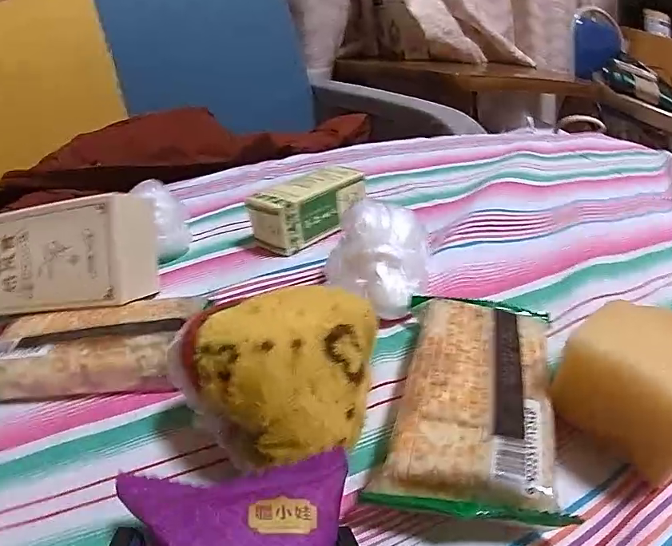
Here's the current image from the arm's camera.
Is the spot at column 164, row 341 located more distant from the camera compared to the spot at column 224, row 545?
Options: Yes | No
Yes
Looking at this photo, is the spot at column 476, row 259 or the spot at column 73, row 541 farther from where the picture was taken?
Options: the spot at column 476, row 259 | the spot at column 73, row 541
the spot at column 476, row 259
I'm trying to figure out how much farther back the spot at column 220, row 241 is than the spot at column 54, row 496. Any idea?
Options: 238 mm | 338 mm | 168 mm
168 mm
From this vantage point, how far off is the spot at column 617, row 323?
Options: 148 mm | 309 mm | 71 mm
148 mm
The spot at column 164, row 341 to the spot at column 220, row 241, how far?
Options: 278 mm | 606 mm | 127 mm | 1322 mm
127 mm
Taking depth into account, what's the distance between the spot at column 476, row 259 and the spot at column 54, row 496?
Options: 228 mm | 149 mm
228 mm
What's the distance between the spot at column 73, row 541 and the spot at column 224, row 545?
Options: 269 mm | 36 mm | 70 mm | 137 mm
70 mm
